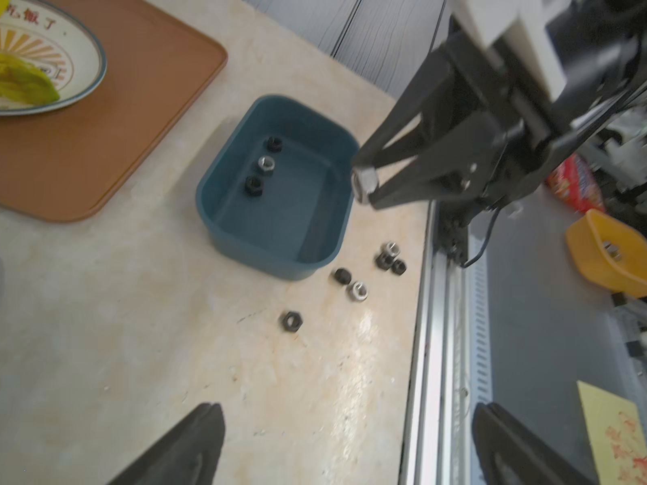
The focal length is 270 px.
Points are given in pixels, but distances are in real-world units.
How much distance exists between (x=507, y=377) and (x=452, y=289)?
0.473 feet

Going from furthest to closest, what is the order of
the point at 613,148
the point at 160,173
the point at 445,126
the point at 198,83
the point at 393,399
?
the point at 613,148 > the point at 198,83 > the point at 160,173 > the point at 393,399 > the point at 445,126

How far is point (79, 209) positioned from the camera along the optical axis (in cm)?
30.0

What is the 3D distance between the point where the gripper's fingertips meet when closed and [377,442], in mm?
257

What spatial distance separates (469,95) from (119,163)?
0.369m

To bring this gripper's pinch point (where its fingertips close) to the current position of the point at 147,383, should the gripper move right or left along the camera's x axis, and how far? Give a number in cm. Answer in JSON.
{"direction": "left", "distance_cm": 16.5}

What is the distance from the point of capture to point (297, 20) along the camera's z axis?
628 mm

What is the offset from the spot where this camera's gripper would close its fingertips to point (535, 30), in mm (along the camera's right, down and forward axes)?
(83, -139, 21)

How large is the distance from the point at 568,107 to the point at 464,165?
55 millimetres

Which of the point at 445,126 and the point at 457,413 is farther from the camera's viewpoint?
the point at 457,413

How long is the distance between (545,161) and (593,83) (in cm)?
4.1

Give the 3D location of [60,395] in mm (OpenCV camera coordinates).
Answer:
(-215, 118, 231)

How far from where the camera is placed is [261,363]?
0.951 ft

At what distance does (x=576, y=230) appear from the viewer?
60.6 cm

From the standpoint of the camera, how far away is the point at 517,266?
51.4cm

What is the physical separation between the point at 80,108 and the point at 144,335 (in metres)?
0.275

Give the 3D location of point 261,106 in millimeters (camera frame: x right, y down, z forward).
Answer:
(-84, -175, 393)

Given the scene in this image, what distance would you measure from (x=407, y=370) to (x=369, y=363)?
55 mm

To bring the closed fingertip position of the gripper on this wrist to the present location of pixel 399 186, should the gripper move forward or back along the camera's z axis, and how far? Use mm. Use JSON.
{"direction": "forward", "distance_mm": 73}

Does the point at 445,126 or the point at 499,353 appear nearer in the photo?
the point at 445,126

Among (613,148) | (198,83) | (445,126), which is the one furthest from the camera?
(613,148)

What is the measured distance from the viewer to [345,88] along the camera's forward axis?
0.580 meters

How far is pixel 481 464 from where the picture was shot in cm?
8.0

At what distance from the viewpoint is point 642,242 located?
637mm

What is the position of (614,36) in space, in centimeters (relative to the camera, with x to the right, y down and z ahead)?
(14.2, -9.4, 12.8)

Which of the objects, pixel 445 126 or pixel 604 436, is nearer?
pixel 445 126

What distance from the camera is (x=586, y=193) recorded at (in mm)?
720
